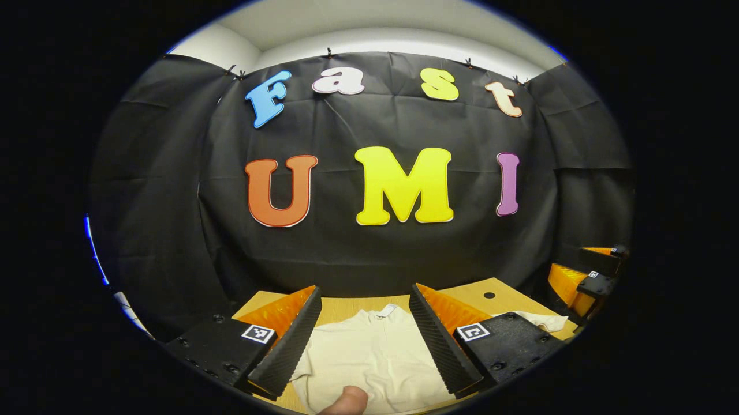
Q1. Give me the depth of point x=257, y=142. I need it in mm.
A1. 617 mm

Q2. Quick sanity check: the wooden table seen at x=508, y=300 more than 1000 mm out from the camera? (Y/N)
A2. N

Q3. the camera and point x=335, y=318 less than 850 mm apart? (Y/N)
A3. Y

